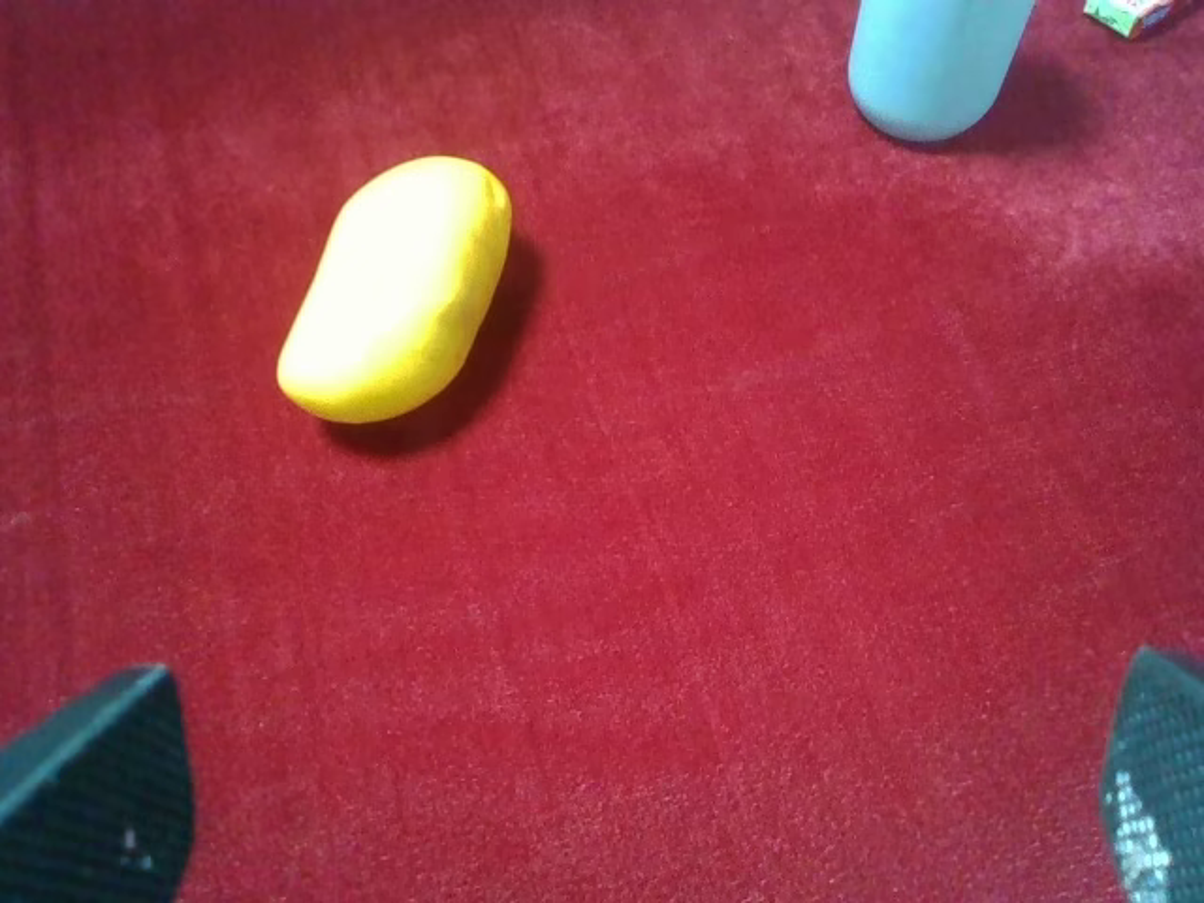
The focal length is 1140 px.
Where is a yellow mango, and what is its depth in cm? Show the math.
Location: (403, 286)
Edges: (346, 422), (454, 159)
Size in the image = sqrt((454 - 346)**2 + (422 - 159)**2) = 284 px
True size ~ 11.0 cm
Distance from the camera = focal length * true size / size in the image = 1140 * 11.0 / 284 = 44.2 cm
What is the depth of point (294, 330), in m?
0.413
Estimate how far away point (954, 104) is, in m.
0.503
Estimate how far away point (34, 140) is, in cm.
50.6
